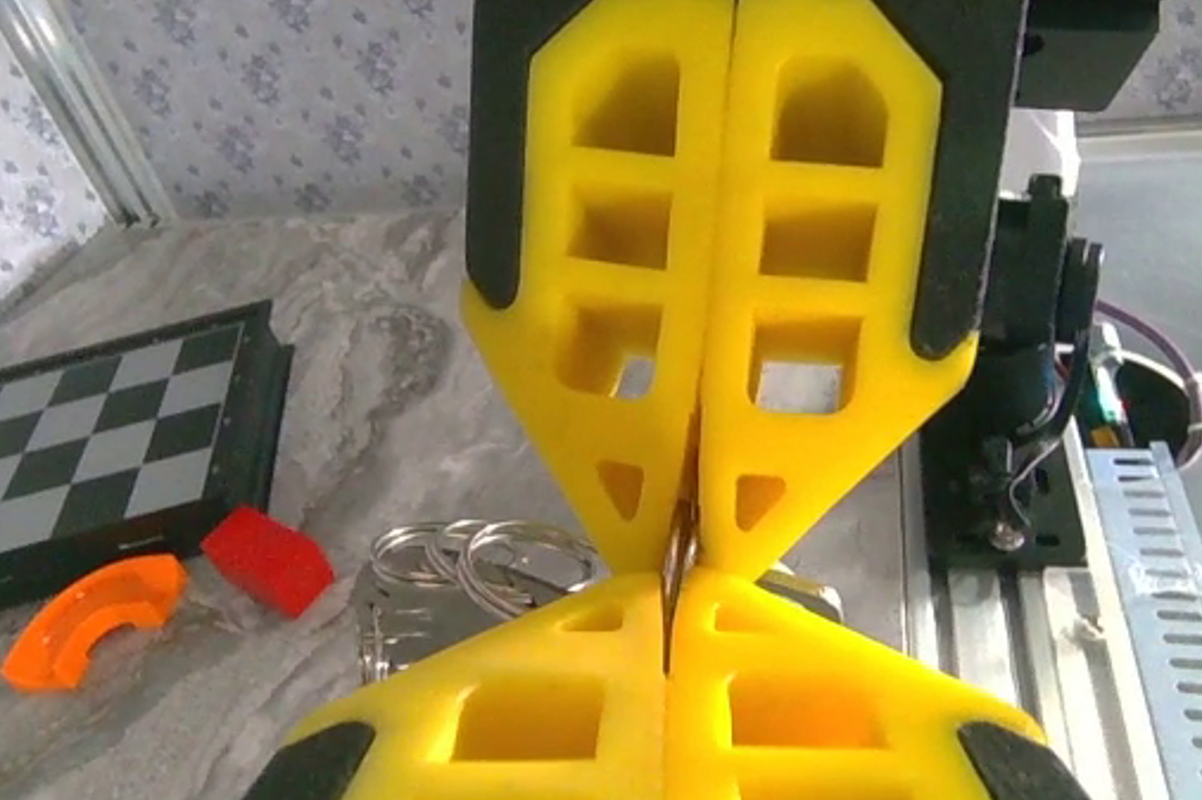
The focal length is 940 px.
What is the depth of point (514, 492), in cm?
50.9
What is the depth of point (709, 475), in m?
0.092
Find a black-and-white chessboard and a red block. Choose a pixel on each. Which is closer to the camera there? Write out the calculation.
Black-and-white chessboard: pixel (27, 475), depth ≈ 52.5 cm
Red block: pixel (260, 554), depth ≈ 46.6 cm
Compare the depths: 46.6 < 52.5
Answer: red block
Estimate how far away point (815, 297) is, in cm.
8.8
